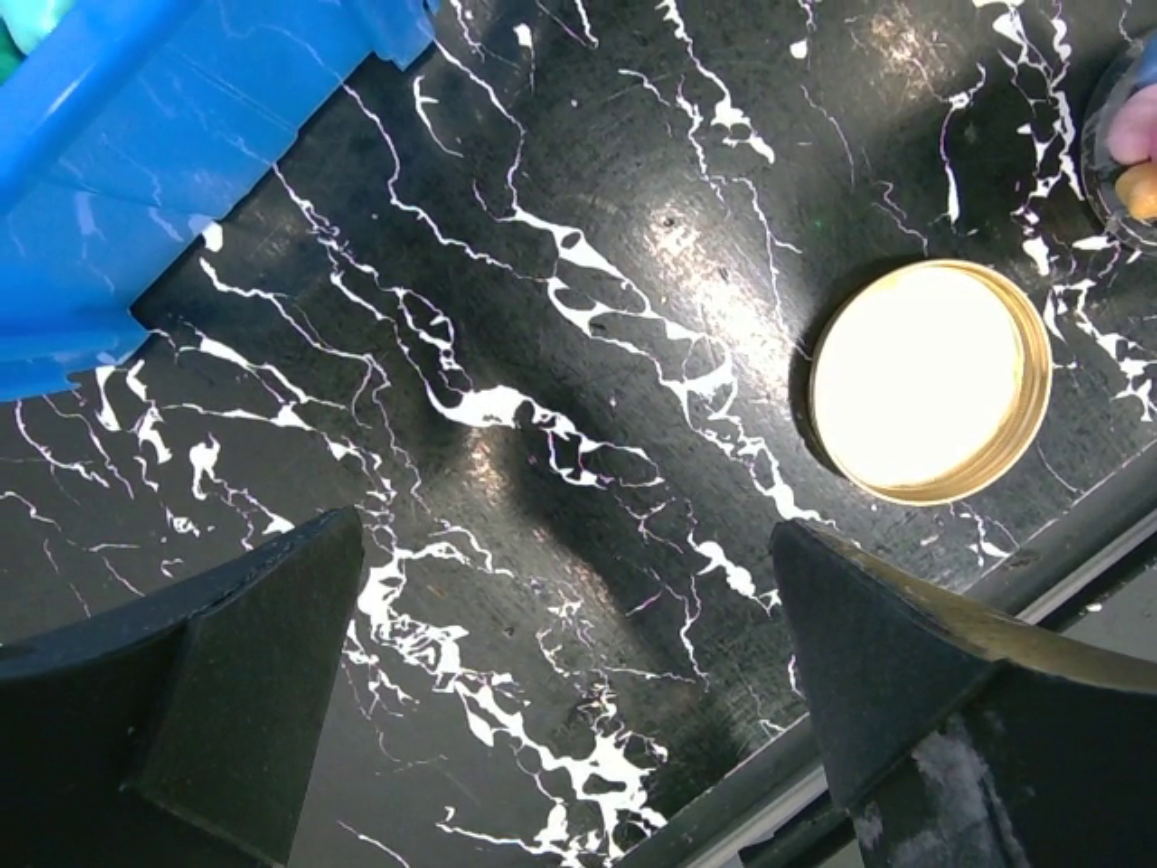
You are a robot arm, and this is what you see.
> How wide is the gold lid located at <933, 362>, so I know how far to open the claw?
86 mm.
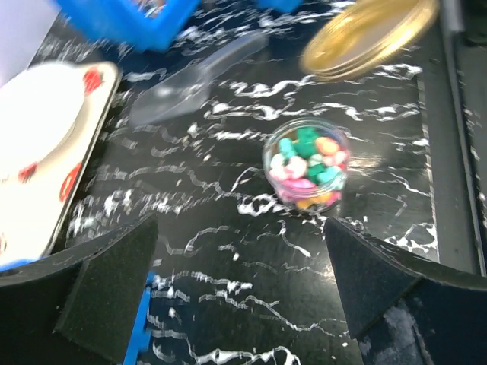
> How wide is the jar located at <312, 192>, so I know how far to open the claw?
85 mm.
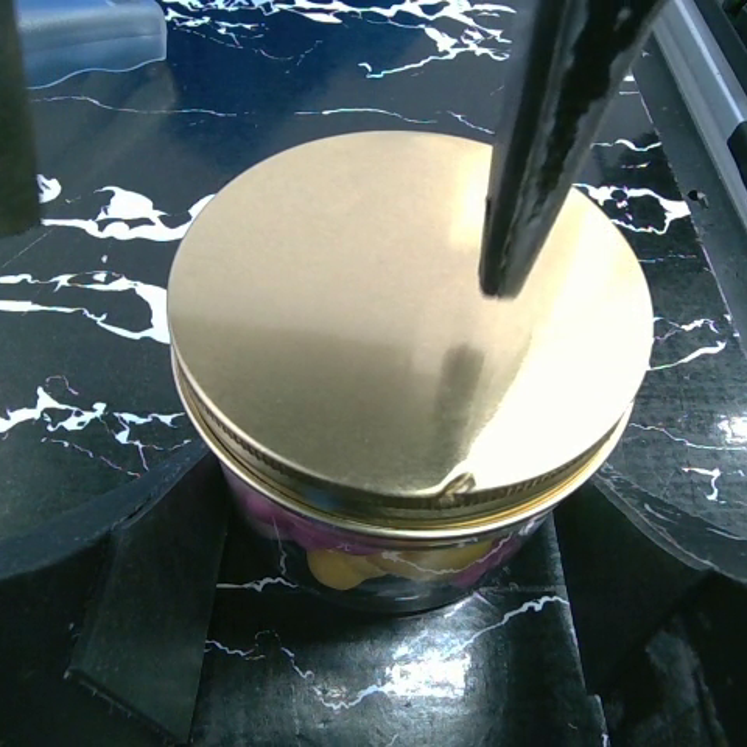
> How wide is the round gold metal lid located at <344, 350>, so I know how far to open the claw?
78 mm.
